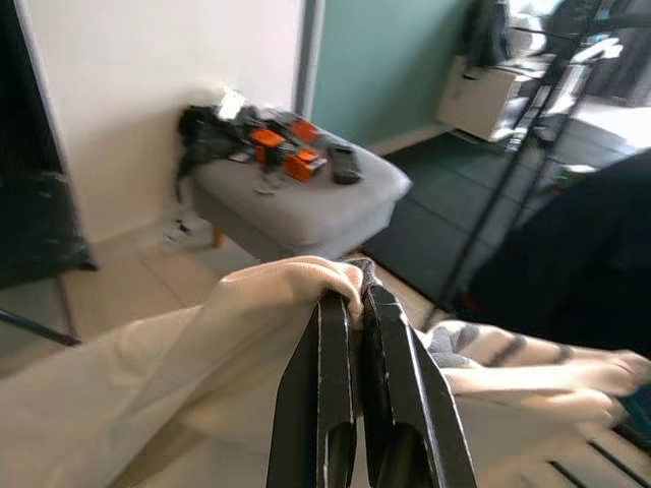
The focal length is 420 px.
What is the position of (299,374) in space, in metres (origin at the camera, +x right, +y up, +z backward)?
(-0.005, -0.024, -0.075)

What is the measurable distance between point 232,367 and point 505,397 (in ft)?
0.242

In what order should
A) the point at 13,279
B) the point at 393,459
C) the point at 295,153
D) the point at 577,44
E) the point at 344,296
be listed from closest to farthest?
the point at 393,459 → the point at 344,296 → the point at 577,44 → the point at 13,279 → the point at 295,153

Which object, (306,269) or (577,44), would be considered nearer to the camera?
(306,269)

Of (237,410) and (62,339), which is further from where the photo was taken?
(62,339)

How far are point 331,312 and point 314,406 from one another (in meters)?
0.022

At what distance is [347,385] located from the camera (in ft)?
0.230

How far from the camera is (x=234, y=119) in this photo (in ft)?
3.727

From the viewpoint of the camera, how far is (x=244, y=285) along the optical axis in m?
0.100

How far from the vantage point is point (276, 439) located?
66 mm

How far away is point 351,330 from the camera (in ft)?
0.283

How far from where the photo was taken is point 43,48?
0.875m

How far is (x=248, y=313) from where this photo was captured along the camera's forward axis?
9.8 cm

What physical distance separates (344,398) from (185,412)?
6.2cm

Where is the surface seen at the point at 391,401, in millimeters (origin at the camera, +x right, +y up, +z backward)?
(10, -26, -67)

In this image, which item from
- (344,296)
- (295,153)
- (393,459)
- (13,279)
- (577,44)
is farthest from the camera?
(295,153)

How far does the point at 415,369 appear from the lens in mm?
73

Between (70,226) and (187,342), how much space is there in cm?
90.3

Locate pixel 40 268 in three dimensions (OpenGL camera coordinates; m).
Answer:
(-0.560, -0.053, -0.798)

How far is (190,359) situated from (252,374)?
0.016m

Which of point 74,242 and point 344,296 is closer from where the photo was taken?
point 344,296

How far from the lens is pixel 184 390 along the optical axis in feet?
0.347

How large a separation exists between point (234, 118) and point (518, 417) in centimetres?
113.5
